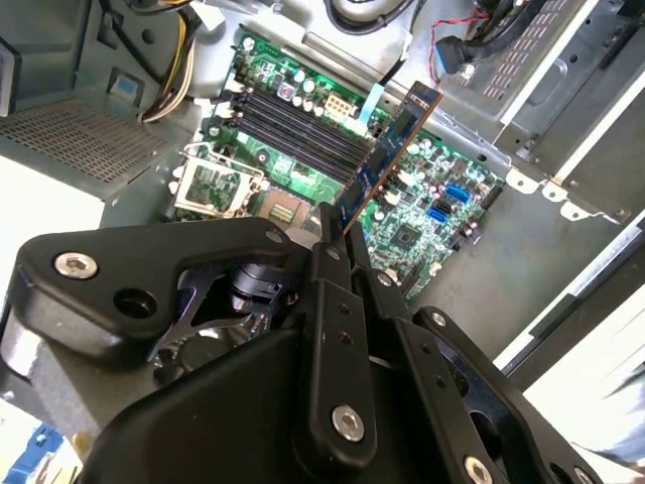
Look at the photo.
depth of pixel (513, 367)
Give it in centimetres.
23.2
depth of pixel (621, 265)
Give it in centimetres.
20.1
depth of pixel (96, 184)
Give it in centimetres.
21.0
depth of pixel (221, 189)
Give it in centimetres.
34.5
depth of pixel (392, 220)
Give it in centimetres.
35.7
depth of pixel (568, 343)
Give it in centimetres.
21.8
